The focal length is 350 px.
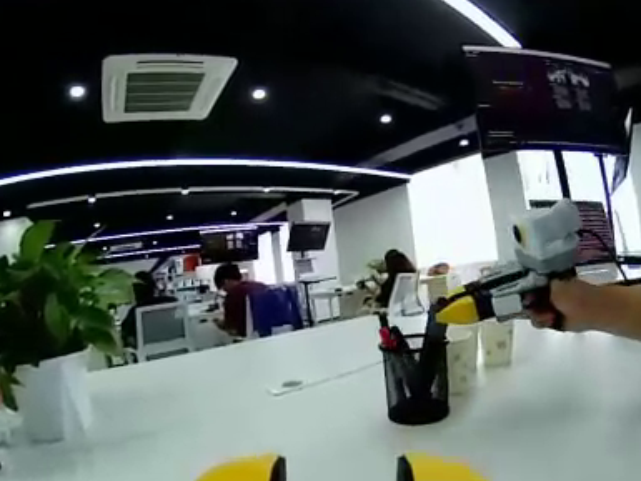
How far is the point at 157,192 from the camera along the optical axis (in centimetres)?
517.7

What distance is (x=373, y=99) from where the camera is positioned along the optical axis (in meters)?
3.71

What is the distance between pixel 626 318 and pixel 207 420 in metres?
0.58

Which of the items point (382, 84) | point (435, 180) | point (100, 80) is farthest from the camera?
point (435, 180)

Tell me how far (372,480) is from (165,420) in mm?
360

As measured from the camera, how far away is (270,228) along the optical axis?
224.62 inches

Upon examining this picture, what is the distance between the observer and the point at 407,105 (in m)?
3.88

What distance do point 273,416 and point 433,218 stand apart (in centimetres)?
526.7

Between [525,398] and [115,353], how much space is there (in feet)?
2.03

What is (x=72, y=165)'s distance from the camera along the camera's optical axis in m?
3.28

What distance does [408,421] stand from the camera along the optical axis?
1.209 ft

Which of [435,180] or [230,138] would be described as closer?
[230,138]

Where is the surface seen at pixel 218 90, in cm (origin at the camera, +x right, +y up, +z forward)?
(-80.2, 122.5, 255.5)

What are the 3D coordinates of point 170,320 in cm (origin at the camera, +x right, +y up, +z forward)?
(-120.2, -59.7, 256.8)

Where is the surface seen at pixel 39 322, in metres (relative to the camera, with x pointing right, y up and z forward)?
(-0.382, -0.087, 0.351)

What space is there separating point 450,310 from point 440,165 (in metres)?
5.40

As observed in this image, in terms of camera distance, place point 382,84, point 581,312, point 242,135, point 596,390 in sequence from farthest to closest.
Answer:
point 242,135 > point 382,84 > point 596,390 > point 581,312

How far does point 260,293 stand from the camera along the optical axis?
253.2 cm

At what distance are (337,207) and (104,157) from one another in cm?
393.9

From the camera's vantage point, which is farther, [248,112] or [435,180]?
[435,180]

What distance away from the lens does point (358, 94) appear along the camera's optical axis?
3.56 m

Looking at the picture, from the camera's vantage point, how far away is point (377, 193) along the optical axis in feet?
19.09
